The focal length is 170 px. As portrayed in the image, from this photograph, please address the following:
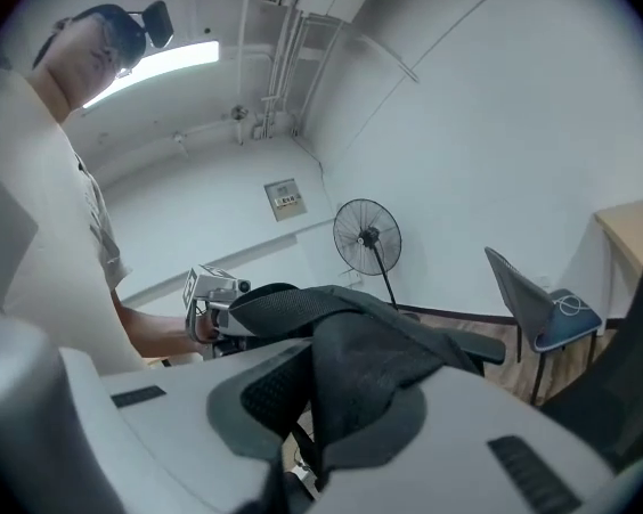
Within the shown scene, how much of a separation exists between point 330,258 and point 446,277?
1.51 meters

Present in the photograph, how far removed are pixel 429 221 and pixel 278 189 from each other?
1913 mm

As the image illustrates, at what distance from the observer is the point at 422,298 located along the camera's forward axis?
68.18 inches

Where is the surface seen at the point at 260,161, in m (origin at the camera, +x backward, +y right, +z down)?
(-2.219, -0.884, -1.379)

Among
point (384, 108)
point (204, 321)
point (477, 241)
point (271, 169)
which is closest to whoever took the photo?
point (204, 321)

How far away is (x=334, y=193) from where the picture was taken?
2.45 meters

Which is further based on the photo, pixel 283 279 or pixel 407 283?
pixel 283 279

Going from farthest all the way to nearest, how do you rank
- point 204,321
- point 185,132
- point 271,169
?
point 271,169 > point 185,132 > point 204,321

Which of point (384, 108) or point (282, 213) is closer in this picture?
point (384, 108)

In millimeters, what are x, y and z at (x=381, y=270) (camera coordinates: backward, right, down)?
(-1706, 616, 142)

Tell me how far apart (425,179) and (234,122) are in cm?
233.8

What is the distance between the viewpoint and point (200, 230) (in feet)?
6.12

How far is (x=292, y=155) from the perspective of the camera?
239.9cm

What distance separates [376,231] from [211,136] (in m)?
2.48

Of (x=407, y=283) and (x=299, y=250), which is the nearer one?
(x=407, y=283)

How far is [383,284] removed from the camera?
2.21 metres

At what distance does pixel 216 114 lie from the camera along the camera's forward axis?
5.236 feet

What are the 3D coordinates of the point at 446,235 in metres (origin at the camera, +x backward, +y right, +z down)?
(-1.257, 1.057, -0.183)

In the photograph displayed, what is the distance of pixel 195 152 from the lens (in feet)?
6.19

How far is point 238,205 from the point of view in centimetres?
206.7

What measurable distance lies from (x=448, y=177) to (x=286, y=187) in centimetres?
197.3

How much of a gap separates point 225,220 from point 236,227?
0.17m

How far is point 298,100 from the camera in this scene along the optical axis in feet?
6.20
